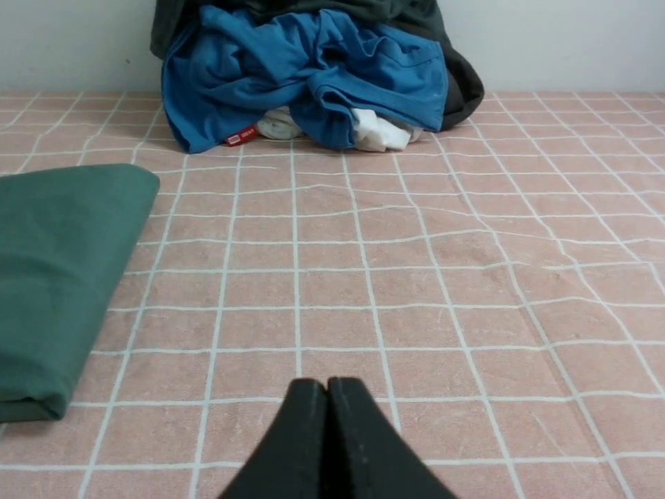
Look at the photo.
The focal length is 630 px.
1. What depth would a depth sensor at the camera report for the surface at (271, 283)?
About 410 millimeters from the camera.
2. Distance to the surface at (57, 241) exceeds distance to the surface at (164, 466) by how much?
Close to 85 millimeters.
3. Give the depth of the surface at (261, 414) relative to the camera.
Approximately 313 millimeters.
